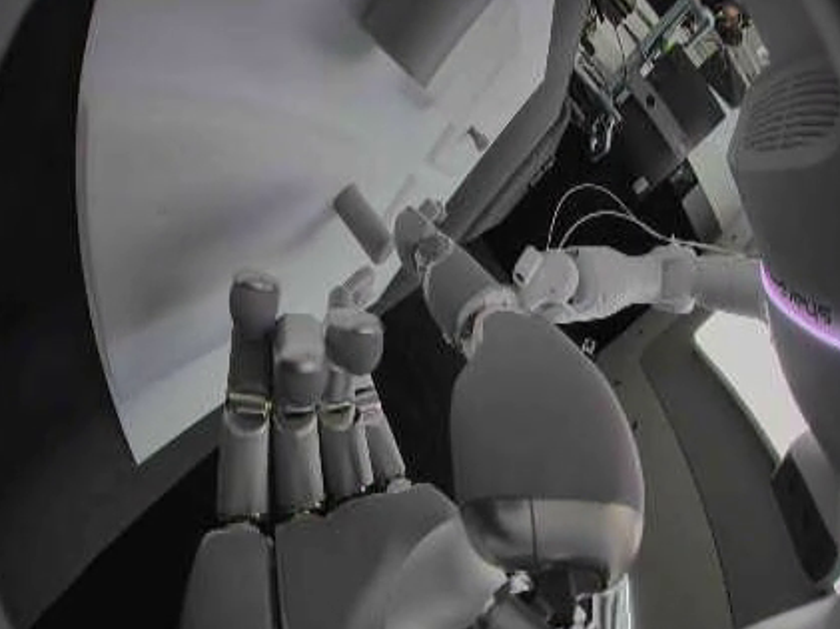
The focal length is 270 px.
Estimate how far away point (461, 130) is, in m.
0.204
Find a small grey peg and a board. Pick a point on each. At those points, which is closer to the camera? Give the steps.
Small grey peg: at (362, 220), depth ≈ 13.5 cm
Board: at (202, 152), depth ≈ 6.0 cm
Comparison: 6.0 < 13.5
Closer to the camera: board
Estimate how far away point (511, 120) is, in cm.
32.0
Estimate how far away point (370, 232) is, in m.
0.134
